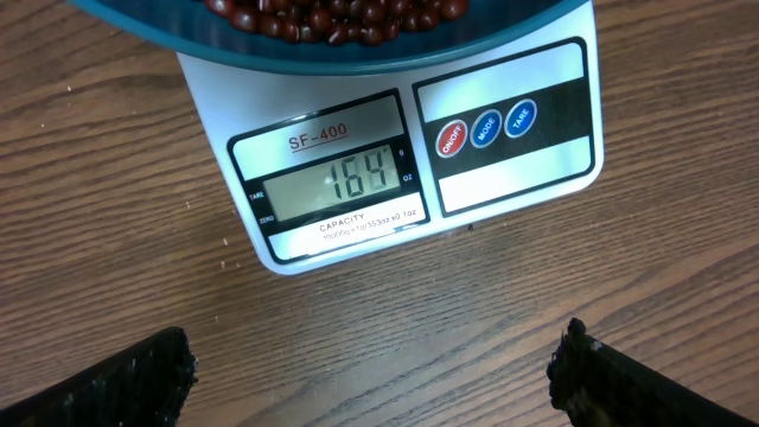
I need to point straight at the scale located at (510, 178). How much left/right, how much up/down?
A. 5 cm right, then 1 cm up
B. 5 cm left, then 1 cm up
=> A. 5 cm right, then 1 cm up
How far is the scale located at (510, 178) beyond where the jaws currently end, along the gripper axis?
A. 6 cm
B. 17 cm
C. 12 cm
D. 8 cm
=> D. 8 cm
